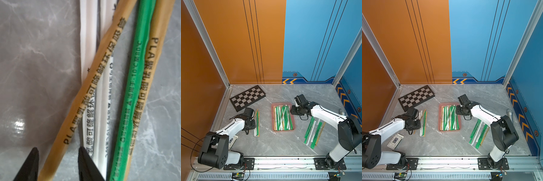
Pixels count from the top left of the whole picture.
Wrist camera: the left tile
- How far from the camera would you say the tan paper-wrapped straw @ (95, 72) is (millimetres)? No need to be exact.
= 87
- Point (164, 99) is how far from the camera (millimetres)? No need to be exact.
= 122
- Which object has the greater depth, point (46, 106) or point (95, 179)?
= point (46, 106)
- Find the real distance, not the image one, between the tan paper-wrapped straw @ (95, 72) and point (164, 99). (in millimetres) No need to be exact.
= 69
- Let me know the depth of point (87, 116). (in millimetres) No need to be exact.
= 99
